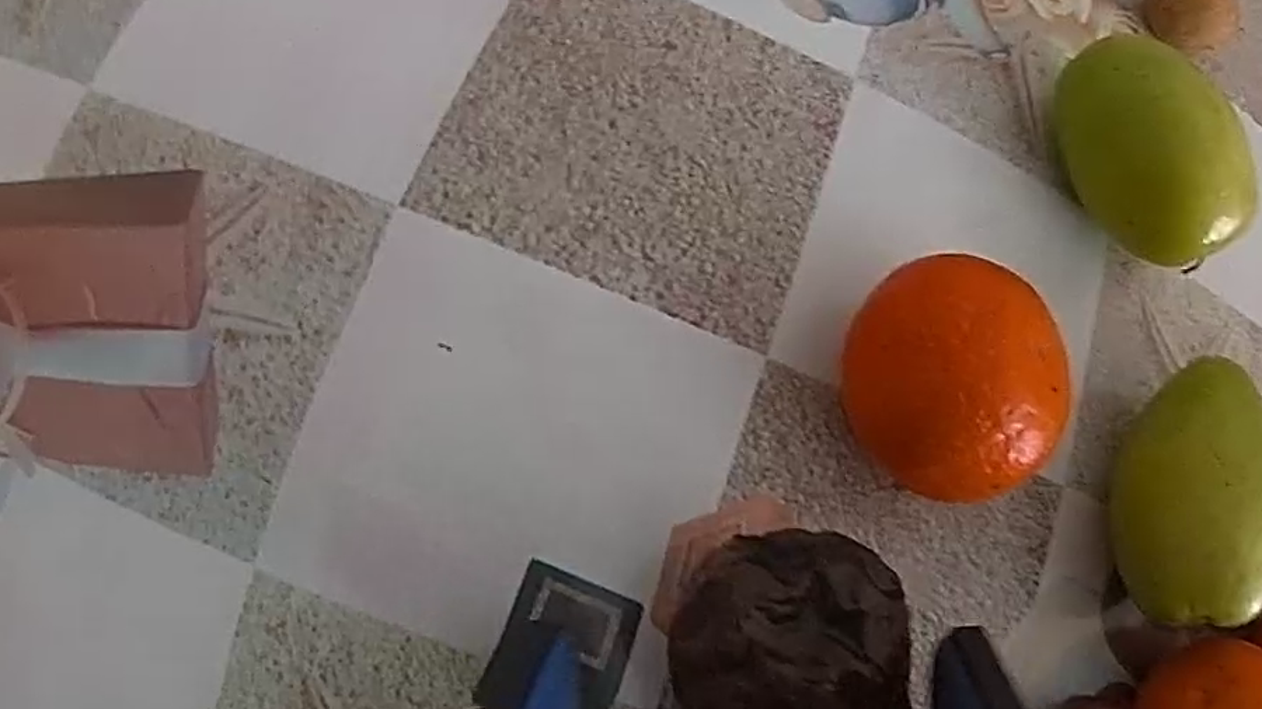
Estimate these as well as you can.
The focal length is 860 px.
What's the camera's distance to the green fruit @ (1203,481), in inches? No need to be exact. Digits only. 5
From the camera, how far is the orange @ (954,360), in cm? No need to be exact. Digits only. 12
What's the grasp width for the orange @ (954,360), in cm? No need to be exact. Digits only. 4
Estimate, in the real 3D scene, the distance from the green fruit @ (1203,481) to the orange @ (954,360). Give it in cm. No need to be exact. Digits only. 6
